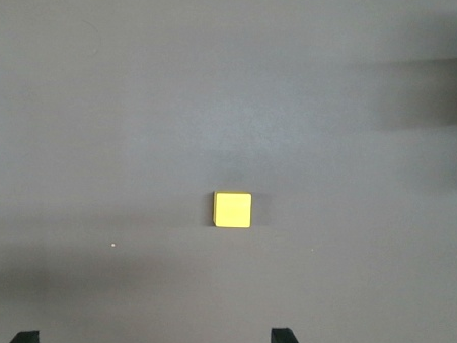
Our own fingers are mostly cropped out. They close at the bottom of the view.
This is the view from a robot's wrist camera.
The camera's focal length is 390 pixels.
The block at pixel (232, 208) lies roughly 41 centimeters from the fingertips.
